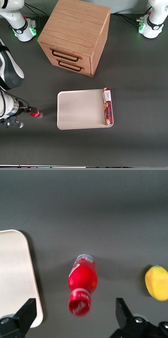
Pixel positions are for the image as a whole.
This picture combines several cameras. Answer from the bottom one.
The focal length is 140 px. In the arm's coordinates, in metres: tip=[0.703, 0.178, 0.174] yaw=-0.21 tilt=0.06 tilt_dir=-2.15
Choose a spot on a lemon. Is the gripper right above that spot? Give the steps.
Lemon: at (159, 283)
Where the gripper would land: (75, 298)
Gap right in the image ≈ 0.171 m
Gap up in the image ≈ -0.038 m, after correcting for the viewing angle (in raw pixels, the point is above the landing spot)
Image right, in the arm's axes = (cos(yaw), sin(yaw)) = (cos(-0.21), sin(-0.21)) = (0.978, -0.208)
Image up, in the arm's axes = (-sin(yaw), cos(yaw)) = (0.208, 0.978)
Move = gap right × image right + gap up × image up = 0.171 × (0.978, -0.208) + (-0.038) × (0.208, 0.978) = (0.159, -0.073) m
Target = tip + move = (0.703, 0.178) + (0.159, -0.073) = (0.862, 0.105) m
Length of the move = √(0.159² + (-0.073)²) = 0.175 m
Lined up (within 0.02 m)? 0.175 ≥ 0.02, so no
